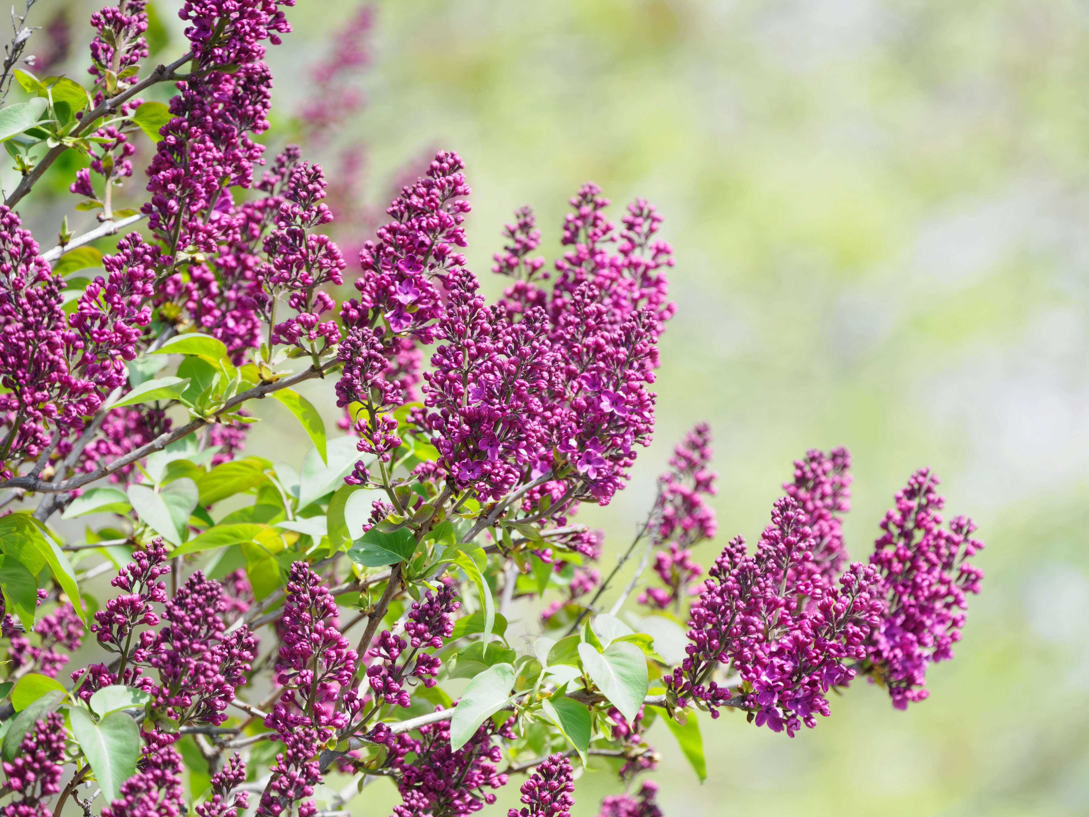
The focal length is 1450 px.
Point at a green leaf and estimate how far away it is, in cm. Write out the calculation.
Location: (59, 566)
Endpoints: (28, 515), (86, 622)
Size in pixels = √((86 - 28)² + (622 - 515)²) = 122 px
Actual size ≈ 5.0 cm
Distance from the camera = focal length · actual size / size in pixels = 1450 · 5.0 / 122 = 59.4 cm
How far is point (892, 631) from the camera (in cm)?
68.6
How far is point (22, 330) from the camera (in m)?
0.579
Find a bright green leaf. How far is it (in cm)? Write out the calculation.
Location: (481, 589)
Endpoints: (468, 552), (486, 652)
Size in pixels = √((486 - 468)² + (652 - 552)²) = 102 px
Actual size ≈ 4.0 cm
Distance from the camera = focal length · actual size / size in pixels = 1450 · 4.0 / 102 = 56.9 cm
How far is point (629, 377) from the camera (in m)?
0.596
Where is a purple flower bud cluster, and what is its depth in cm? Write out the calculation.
Location: (776, 627)
Endpoints: (715, 715), (814, 540)
Size in pixels = √((814 - 715)² + (715 - 540)²) = 201 px
Actual size ≈ 8.3 cm
Distance from the camera = focal length · actual size / size in pixels = 1450 · 8.3 / 201 = 59.9 cm
